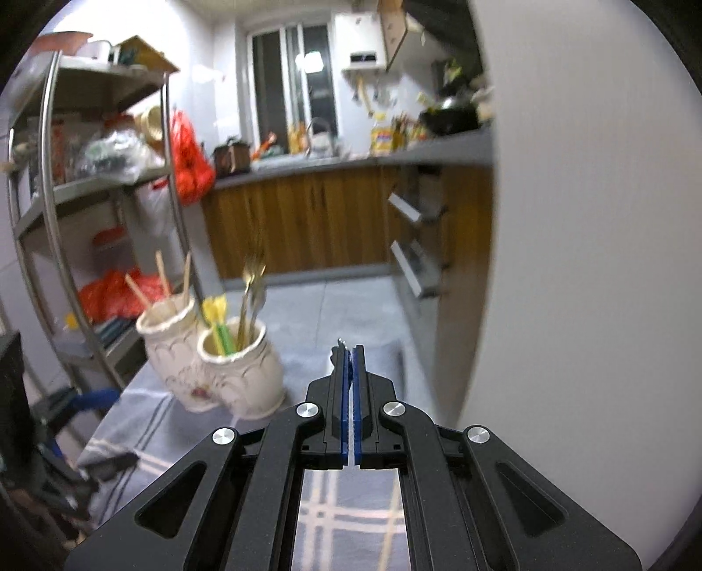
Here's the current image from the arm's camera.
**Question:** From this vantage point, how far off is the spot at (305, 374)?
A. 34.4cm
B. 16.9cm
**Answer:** A

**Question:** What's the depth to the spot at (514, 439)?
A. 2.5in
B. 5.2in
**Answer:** B

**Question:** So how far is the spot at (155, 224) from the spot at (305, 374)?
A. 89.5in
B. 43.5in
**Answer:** B

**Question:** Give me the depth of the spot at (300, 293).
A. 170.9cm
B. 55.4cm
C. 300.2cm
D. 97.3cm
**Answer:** A

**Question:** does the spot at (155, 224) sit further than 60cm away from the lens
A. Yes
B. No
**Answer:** A

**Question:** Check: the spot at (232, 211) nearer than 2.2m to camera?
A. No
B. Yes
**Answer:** B

